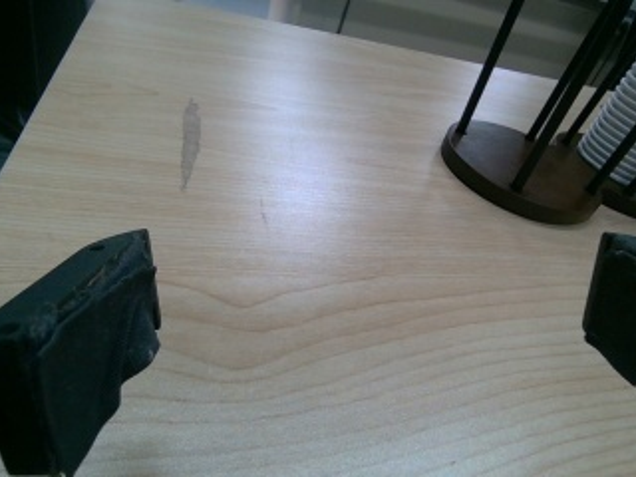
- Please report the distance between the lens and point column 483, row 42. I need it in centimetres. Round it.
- ~163 cm
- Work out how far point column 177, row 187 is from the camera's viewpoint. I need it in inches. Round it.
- ~8 in
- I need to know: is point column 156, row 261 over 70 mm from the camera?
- yes
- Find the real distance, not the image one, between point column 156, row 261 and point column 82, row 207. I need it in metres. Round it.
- ~0.04 m
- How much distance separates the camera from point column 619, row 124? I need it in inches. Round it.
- ~11 in
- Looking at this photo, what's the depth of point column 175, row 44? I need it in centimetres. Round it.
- ~32 cm
